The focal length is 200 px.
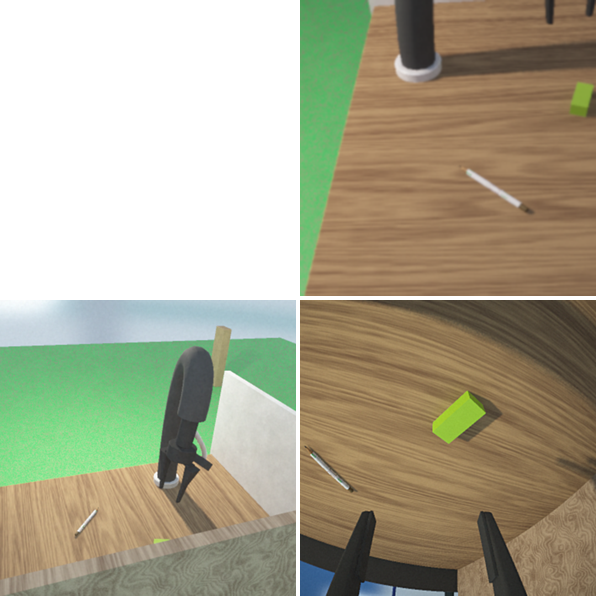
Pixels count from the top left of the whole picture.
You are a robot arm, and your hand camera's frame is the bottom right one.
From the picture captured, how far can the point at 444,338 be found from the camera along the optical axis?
0.185 metres

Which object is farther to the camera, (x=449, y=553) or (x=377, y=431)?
(x=449, y=553)

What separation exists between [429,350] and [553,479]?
31.9 cm

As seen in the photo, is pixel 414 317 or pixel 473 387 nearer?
pixel 414 317

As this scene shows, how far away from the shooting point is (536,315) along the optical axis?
0.543ft

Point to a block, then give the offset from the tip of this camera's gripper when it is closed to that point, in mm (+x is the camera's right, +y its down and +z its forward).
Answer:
(458, 417), offset (24, -76, 119)

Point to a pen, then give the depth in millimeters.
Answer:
(329,470), 303 millimeters

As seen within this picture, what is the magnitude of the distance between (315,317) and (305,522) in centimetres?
59.1

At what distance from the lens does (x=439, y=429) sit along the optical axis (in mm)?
237

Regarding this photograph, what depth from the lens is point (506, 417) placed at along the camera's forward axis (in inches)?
9.95

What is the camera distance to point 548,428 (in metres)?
0.266

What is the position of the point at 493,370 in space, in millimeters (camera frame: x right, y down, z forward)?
(54, -89, 210)

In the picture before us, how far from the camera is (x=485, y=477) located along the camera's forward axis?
12.97 inches

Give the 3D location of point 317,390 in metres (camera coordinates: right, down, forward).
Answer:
(-0.171, -0.077, 0.211)

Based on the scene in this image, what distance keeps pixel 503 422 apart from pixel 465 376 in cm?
8.4

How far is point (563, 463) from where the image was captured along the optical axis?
316 millimetres

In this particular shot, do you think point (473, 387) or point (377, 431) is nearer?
point (473, 387)

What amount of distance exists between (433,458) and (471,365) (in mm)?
150

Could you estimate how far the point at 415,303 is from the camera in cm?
15.8
